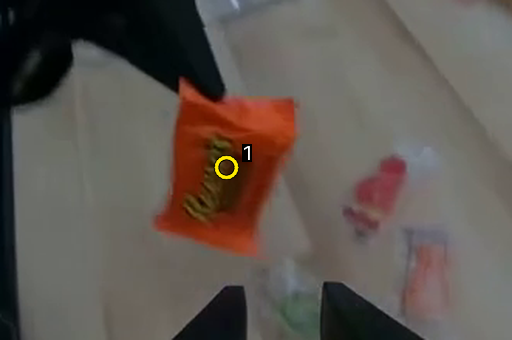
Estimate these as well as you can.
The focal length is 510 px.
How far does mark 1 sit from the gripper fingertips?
112 mm.
